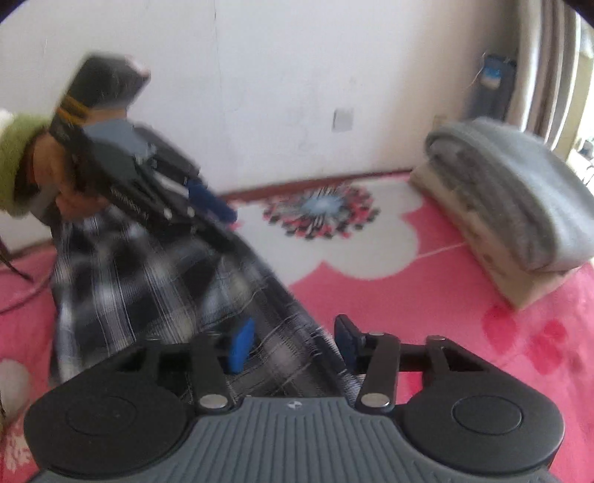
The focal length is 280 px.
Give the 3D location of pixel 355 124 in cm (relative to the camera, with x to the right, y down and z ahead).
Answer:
(22.2, -52.5, 99.5)

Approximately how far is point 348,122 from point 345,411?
1.099m

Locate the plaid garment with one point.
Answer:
(156,282)

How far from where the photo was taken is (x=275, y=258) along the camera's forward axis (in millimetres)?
248

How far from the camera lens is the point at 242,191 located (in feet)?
3.495

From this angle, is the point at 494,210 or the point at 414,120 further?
the point at 414,120

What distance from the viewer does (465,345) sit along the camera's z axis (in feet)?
0.611

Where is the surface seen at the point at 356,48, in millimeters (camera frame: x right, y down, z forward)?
(202, -738, 761)

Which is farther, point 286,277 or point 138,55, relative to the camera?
point 138,55

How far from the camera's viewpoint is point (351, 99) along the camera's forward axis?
0.909 m

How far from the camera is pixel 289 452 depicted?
0.134ft

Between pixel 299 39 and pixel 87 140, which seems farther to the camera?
pixel 299 39

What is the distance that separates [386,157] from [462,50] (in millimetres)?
659

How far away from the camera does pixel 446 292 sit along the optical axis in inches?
8.71

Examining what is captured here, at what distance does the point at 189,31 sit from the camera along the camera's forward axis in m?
0.572

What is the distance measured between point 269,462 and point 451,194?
32.1cm

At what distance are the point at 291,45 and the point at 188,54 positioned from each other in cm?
33.2

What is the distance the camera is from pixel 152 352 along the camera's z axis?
0.073 metres
